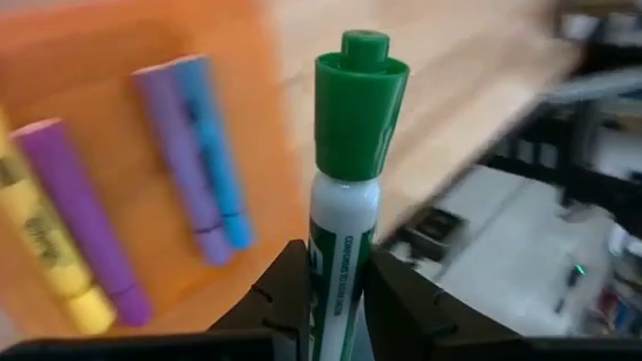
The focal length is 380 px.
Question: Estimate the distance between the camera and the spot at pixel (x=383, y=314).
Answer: 78 mm.

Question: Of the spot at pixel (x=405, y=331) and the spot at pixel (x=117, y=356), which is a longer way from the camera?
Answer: The spot at pixel (x=405, y=331).

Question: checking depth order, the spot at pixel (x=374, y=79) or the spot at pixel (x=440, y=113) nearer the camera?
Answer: The spot at pixel (x=374, y=79).

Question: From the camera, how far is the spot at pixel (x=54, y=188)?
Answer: 158 mm.

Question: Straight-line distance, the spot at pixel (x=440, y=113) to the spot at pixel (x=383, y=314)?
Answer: 325 mm.

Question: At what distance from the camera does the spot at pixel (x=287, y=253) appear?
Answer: 95 mm.

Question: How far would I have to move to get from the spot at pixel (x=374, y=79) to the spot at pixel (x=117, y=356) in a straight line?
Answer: 56 mm.

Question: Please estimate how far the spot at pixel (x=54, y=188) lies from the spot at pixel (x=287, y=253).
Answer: 126 mm.

